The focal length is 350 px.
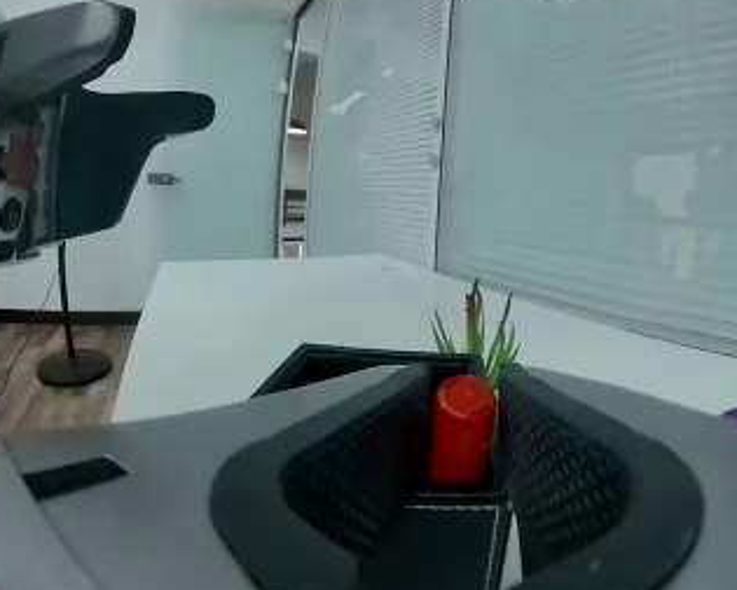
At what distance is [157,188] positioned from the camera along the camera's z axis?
2.266m

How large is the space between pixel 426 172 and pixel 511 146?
28.7 cm

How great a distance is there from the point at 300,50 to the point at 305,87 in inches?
11.65

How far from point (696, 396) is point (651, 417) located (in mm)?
332

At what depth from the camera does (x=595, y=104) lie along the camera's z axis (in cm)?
42.8

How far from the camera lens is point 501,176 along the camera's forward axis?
2.113ft

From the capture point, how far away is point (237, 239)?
8.462 ft

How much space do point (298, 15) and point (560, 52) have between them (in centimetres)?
248.8

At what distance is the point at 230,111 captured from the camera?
2.267 metres

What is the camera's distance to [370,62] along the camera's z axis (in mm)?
1106

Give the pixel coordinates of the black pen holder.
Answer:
(434, 586)

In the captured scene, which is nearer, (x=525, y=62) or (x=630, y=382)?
(x=630, y=382)

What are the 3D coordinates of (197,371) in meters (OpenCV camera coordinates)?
(-0.176, 0.082, 0.376)

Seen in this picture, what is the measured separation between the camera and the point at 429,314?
0.573m

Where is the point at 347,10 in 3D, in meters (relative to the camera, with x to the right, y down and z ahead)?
(-0.164, -1.257, 1.292)

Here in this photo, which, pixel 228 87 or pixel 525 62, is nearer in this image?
pixel 525 62

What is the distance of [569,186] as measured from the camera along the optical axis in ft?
1.666

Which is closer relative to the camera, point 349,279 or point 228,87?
point 349,279

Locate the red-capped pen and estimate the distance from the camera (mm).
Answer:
(462, 427), 99 mm
